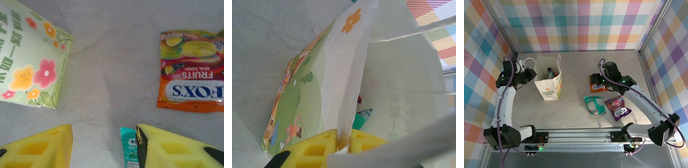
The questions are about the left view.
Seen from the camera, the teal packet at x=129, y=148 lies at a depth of 11 inches.
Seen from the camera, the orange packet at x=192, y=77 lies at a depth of 10 inches.
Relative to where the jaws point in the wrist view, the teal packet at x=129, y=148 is 7 inches down.
